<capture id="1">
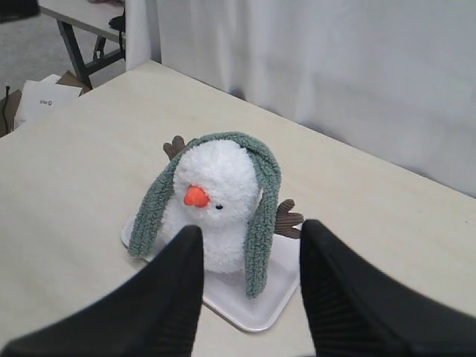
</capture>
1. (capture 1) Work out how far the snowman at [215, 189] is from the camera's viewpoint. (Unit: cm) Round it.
39 centimeters
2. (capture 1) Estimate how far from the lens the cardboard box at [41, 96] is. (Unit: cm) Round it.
127 centimeters
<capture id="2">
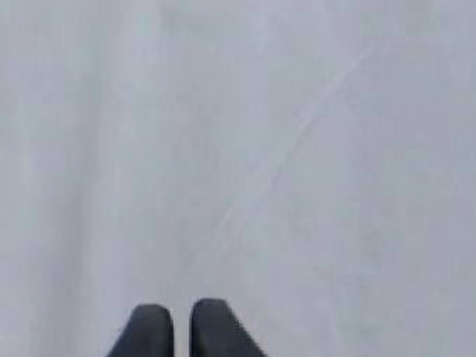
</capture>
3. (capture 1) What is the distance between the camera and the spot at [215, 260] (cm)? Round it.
43 centimeters
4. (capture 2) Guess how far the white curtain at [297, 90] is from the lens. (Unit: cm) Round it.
76 centimeters
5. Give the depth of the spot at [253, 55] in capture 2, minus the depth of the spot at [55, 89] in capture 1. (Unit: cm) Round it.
-48 centimeters
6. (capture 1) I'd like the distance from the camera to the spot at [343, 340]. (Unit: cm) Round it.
8 centimeters
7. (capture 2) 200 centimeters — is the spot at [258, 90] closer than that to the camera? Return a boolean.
True
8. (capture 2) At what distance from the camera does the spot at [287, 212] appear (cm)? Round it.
74 centimeters
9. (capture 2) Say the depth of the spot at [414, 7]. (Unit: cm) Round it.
74 centimeters
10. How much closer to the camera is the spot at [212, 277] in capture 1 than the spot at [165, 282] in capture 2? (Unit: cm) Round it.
26 centimeters
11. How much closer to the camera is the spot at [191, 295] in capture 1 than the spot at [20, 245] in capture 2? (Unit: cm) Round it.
71 centimeters
